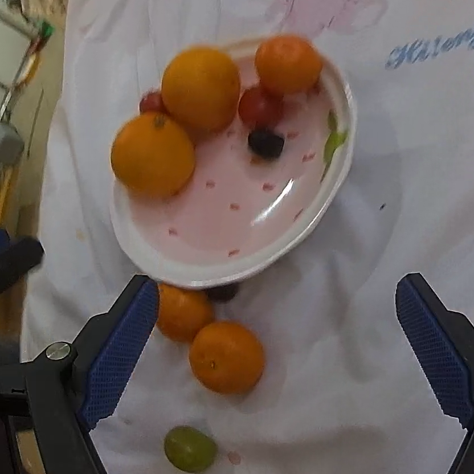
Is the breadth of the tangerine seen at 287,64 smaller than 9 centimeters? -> Yes
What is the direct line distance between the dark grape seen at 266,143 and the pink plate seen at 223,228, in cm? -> 6.5 centimeters
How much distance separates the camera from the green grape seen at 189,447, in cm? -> 16.4 centimeters
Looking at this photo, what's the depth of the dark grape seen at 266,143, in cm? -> 23.2 centimeters
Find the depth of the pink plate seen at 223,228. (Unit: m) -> 0.237 meters
